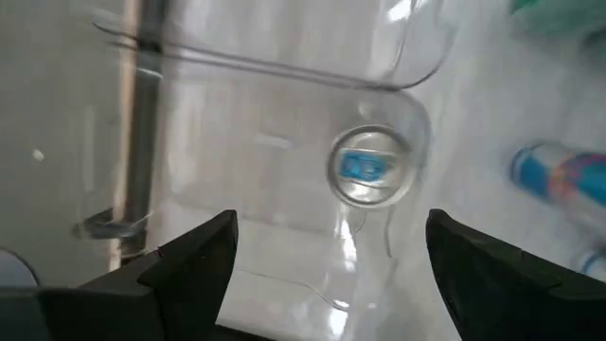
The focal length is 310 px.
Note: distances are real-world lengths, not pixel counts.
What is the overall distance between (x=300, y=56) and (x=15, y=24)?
320 millimetres

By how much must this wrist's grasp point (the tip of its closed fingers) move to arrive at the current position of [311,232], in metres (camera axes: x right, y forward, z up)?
(-0.003, 0.235, -0.048)

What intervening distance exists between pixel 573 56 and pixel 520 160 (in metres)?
0.102

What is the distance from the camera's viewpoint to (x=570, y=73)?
0.279 metres

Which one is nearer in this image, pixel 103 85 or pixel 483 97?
pixel 483 97

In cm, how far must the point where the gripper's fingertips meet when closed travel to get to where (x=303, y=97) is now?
22.6

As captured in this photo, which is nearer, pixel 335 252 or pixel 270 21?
pixel 270 21

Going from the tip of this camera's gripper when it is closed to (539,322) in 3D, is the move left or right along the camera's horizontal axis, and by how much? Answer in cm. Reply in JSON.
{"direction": "right", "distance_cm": 3.6}

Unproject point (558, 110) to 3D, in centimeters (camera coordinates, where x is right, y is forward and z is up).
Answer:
(23.9, 28.6, 5.9)

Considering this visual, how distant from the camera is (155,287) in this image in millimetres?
60

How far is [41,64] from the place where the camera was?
34.3 centimetres

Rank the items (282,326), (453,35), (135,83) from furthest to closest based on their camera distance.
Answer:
(282,326) > (135,83) > (453,35)

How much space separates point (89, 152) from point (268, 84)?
0.231 m

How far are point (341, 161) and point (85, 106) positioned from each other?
0.973 feet

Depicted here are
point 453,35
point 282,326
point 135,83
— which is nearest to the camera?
point 453,35

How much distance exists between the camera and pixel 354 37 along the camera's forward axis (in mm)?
296

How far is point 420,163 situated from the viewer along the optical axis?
0.313 meters

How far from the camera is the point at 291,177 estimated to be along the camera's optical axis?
1.095ft

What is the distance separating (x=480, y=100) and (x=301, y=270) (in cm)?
25.9

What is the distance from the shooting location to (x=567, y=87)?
0.281 meters

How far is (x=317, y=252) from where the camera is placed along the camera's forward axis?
34.9cm

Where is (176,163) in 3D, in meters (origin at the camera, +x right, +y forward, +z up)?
(-0.145, 0.346, 0.011)

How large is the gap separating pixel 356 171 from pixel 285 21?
167mm

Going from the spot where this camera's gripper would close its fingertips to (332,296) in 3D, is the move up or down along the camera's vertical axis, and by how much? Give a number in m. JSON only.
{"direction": "down", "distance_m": 0.127}

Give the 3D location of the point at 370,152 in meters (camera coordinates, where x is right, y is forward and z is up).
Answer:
(0.068, 0.317, 0.021)

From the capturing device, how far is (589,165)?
22.0cm
